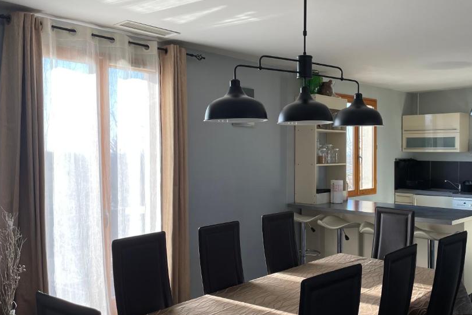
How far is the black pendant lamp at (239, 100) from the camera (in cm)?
240.0
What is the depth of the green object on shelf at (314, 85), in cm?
507.4
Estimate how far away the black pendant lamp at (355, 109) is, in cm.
294.5
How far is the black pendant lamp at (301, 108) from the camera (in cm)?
250.2
